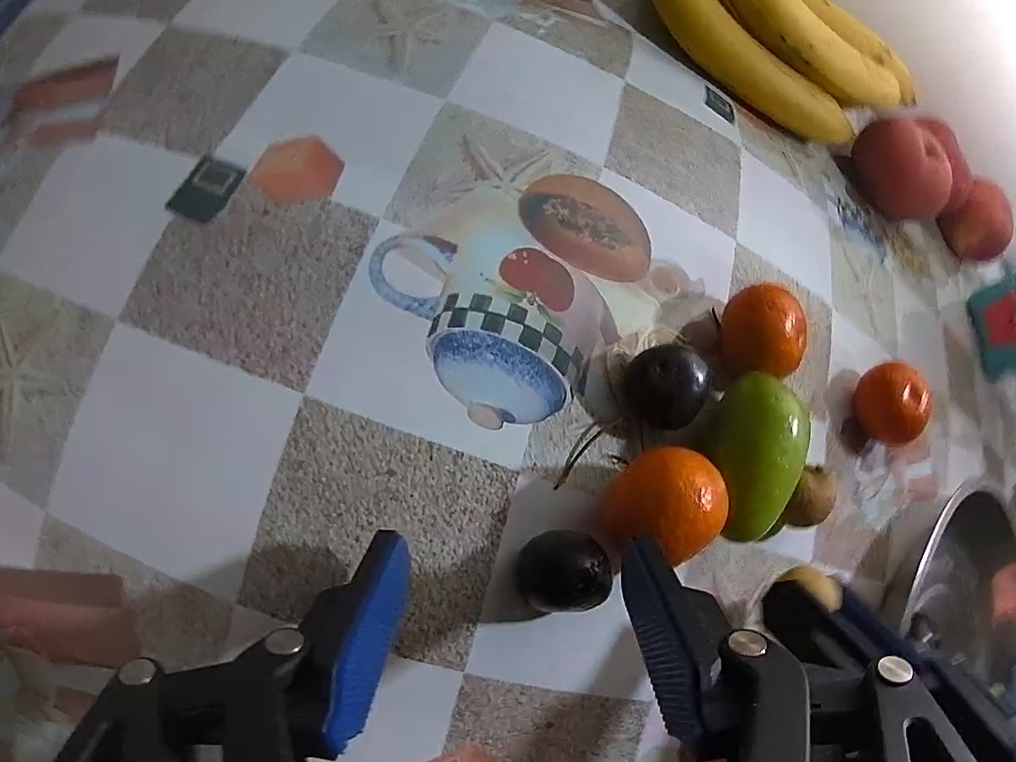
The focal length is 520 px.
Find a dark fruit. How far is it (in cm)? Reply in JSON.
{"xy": [565, 571], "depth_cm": 13.0}
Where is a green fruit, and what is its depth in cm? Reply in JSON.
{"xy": [757, 434], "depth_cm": 14.8}
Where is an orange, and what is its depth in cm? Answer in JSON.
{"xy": [669, 495], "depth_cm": 13.3}
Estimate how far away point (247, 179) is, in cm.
14.5
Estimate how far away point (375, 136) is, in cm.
16.3
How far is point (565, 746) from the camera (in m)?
0.138
